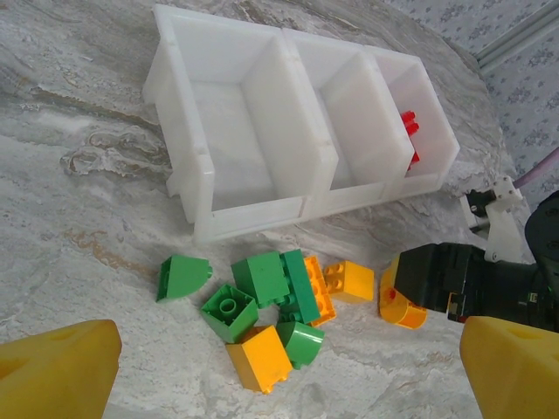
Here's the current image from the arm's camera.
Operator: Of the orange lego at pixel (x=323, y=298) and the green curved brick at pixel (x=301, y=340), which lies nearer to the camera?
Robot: The green curved brick
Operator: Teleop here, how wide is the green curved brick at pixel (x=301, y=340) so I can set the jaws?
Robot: 3.5cm
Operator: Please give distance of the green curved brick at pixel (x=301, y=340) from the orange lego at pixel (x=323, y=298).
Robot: 5.7cm
